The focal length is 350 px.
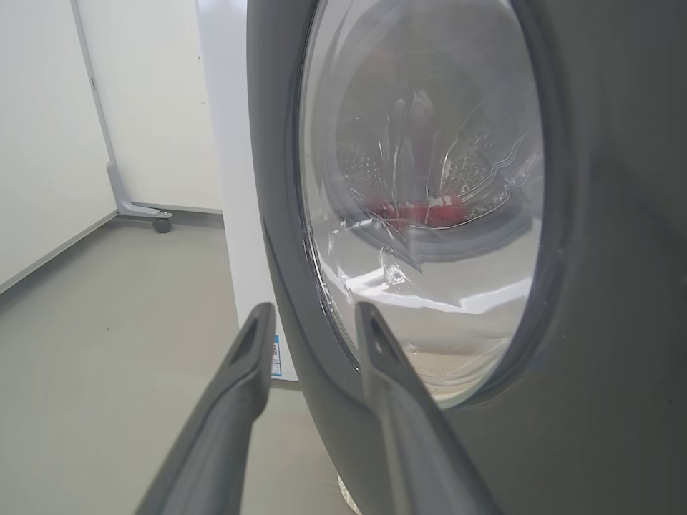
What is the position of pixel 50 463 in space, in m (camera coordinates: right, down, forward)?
(-0.443, 0.313, 0.454)

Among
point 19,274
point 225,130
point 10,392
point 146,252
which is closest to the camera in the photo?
point 225,130

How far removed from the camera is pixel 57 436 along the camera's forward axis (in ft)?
1.62

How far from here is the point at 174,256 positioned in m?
1.02

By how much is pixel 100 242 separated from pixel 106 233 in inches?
2.66

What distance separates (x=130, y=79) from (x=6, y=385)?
0.86 meters

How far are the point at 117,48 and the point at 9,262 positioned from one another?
655 millimetres

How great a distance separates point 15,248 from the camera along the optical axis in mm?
765

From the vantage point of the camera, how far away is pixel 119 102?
100.4 centimetres

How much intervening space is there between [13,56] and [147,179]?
452mm

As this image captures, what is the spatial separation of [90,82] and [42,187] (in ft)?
1.23

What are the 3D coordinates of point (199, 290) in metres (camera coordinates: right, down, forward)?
(-0.378, 0.089, 0.875)

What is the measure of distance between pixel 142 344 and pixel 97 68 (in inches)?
33.46

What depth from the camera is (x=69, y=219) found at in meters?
0.94

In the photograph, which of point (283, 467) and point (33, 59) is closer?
point (283, 467)

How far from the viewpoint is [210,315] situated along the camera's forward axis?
31.08 inches

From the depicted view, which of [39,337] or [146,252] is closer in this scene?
[39,337]

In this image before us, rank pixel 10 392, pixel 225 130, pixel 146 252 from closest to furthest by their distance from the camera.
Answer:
pixel 225 130
pixel 10 392
pixel 146 252

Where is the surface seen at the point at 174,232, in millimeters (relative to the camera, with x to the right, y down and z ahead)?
(-587, -85, 1159)

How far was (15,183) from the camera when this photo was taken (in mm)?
757

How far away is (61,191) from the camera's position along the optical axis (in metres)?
0.90

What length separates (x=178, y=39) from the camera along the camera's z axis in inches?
36.10

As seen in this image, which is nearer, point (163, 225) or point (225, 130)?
point (225, 130)
